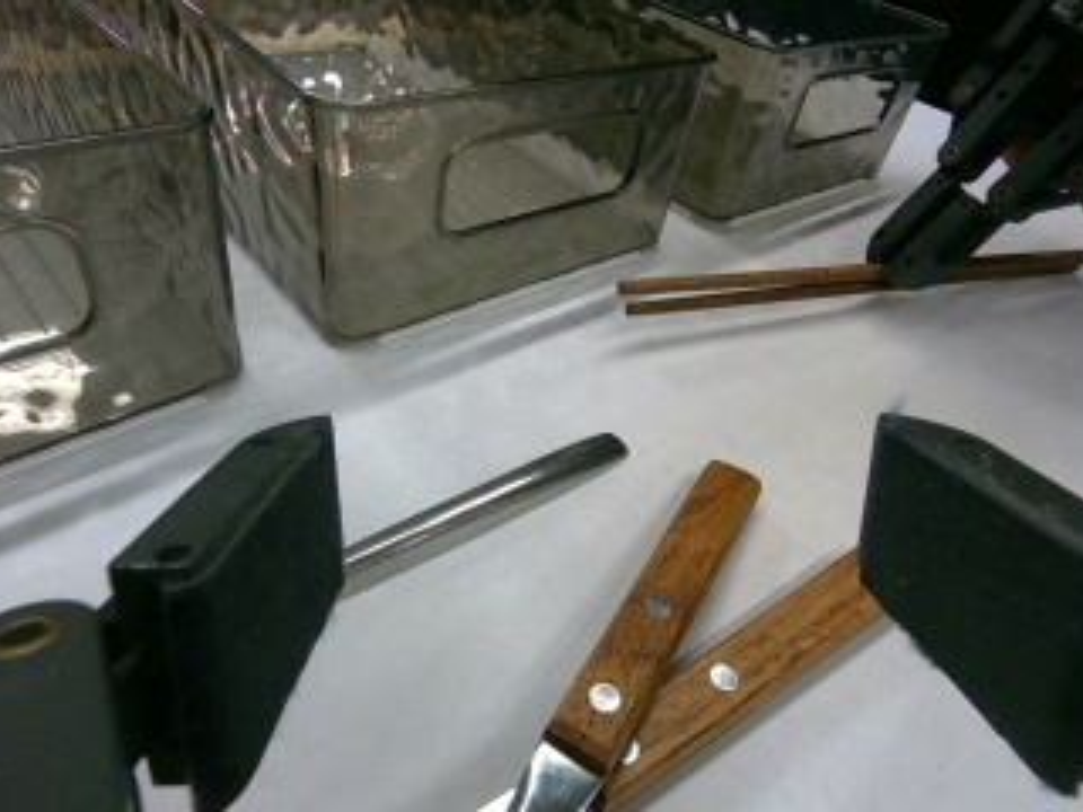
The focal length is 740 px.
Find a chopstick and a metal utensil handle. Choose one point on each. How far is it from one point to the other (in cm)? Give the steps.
Chopstick: pixel (742, 289), depth ≈ 27.7 cm
Metal utensil handle: pixel (597, 718), depth ≈ 13.1 cm
Offset in the image plane ≈ 12.0 cm
Depth offset = 27.7 − 13.1 = 14.6 cm
Distance = √(offset in the image plane² + depth offset²) = √(12.0² + 14.6²) = 18.9 cm
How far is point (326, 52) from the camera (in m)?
0.42
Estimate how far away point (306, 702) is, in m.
0.15
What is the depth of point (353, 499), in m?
0.19
